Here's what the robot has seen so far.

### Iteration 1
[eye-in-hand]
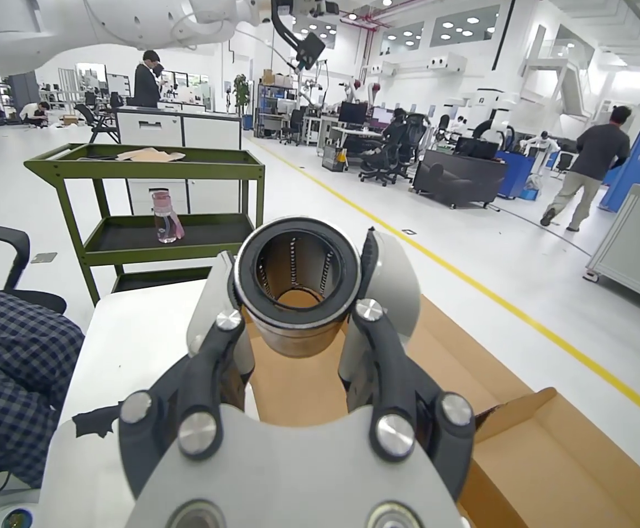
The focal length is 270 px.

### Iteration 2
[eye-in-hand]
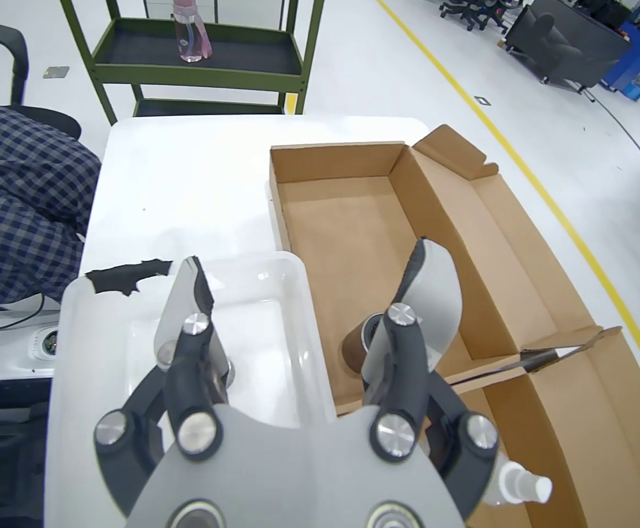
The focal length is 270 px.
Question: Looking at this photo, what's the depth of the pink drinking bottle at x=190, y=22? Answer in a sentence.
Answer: I'd say 0.73 metres.

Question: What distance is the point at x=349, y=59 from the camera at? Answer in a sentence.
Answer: It's roughly 1.76 metres from the lens.

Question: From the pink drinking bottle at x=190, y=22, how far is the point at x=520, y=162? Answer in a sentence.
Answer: I get 1.84 metres.

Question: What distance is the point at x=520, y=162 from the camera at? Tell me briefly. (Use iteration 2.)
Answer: Roughly 1.57 metres from the viewpoint.

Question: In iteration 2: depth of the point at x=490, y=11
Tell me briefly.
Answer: Estimated at 2.59 metres.

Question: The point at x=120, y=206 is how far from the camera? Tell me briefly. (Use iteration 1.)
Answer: About 2.16 metres.

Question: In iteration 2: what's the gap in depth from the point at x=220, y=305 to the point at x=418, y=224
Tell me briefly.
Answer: About 0.09 metres further away.

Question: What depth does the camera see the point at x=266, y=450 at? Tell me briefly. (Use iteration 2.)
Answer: Around 0.06 metres.

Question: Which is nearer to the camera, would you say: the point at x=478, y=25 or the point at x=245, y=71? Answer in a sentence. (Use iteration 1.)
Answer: The point at x=478, y=25 is nearer the lens.

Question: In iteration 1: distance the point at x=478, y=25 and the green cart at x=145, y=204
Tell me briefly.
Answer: About 5.77 metres.

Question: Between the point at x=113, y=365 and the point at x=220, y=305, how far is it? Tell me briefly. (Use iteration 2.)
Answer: Best guess: 0.12 metres.

